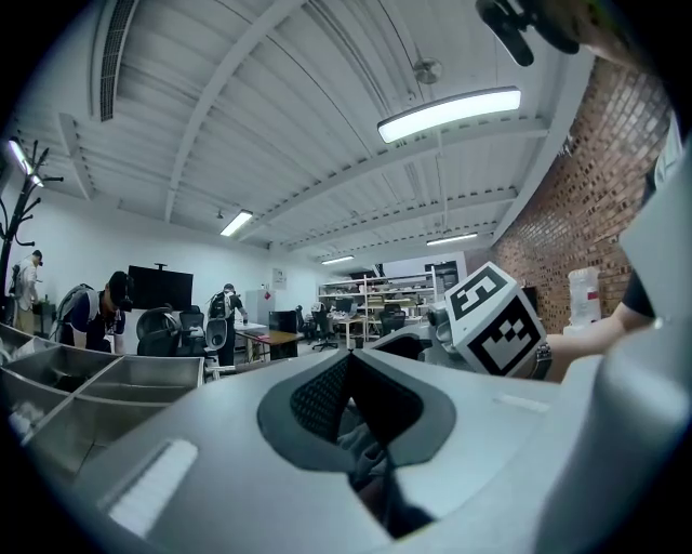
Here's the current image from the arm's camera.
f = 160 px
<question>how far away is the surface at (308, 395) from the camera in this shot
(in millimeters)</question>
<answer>About 65 millimeters.</answer>
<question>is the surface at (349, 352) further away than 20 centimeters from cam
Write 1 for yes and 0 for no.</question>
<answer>0</answer>
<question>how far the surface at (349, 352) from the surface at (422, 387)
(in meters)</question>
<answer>About 0.052 meters.</answer>
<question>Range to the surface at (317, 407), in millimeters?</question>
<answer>About 70 millimeters.</answer>
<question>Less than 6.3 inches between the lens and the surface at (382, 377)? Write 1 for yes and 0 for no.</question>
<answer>1</answer>
